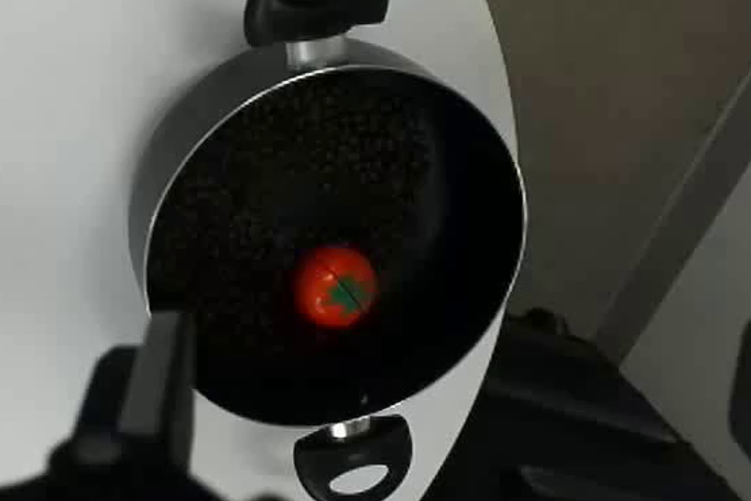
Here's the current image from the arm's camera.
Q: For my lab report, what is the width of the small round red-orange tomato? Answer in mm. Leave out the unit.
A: 59
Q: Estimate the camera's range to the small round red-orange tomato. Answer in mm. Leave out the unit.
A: 688
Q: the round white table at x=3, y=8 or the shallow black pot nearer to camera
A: round white table
